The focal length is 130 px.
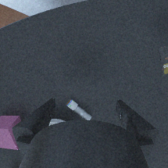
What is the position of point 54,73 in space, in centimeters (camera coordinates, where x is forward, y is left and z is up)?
(22.9, 5.2, 1.7)

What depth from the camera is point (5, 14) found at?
1.00 meters

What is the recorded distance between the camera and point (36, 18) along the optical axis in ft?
0.66

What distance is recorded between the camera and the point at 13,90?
0.791 ft

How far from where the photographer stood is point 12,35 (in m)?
0.21

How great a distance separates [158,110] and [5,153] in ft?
1.33

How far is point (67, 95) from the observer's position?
0.790 ft

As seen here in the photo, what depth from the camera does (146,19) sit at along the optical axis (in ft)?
0.65

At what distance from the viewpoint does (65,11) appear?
197 millimetres

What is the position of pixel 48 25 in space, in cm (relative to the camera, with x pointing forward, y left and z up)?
(20.4, 6.1, 9.7)

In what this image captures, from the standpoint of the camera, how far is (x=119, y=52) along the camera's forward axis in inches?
8.53

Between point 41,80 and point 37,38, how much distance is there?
7.5 centimetres

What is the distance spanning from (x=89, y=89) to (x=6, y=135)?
0.595 feet
